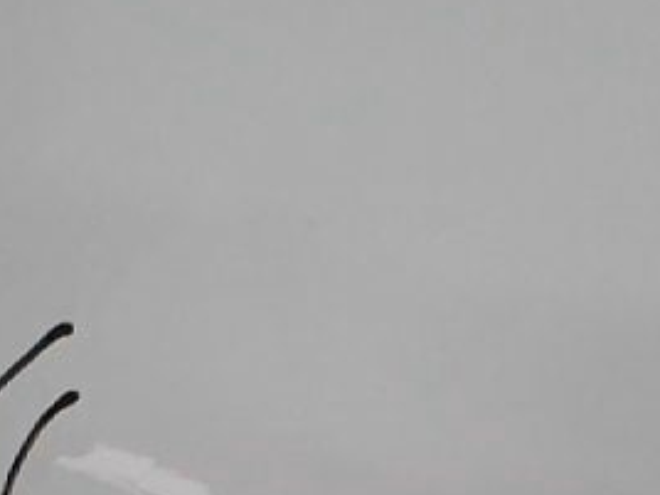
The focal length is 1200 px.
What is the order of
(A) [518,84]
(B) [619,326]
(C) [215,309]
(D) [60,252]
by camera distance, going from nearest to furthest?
(B) [619,326] → (A) [518,84] → (C) [215,309] → (D) [60,252]

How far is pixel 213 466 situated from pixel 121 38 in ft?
0.420

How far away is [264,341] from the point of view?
1.013ft

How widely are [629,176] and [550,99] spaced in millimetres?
27

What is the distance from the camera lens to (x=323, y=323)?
303mm

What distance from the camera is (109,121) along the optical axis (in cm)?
34.6

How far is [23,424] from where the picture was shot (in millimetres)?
335

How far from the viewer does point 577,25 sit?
0.291 meters

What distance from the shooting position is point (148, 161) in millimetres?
337

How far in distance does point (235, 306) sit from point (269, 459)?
0.137 ft

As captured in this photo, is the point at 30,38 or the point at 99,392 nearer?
the point at 99,392

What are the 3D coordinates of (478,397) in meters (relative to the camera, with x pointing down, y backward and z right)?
(0.035, -0.281, 0.035)

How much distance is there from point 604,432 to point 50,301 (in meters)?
0.161

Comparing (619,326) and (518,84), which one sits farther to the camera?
(518,84)

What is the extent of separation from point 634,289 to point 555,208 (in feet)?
0.088

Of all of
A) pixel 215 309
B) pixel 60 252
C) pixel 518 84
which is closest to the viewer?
pixel 518 84

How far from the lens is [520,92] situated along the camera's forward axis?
0.965 ft

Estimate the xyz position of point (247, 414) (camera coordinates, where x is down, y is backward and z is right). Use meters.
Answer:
(0.043, -0.306, -0.021)

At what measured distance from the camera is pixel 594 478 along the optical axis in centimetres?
26.5

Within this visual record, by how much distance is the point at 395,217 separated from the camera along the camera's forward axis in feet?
0.988

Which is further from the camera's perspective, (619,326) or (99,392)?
(99,392)

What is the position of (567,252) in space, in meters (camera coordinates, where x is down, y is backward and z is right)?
(0.001, -0.280, 0.054)
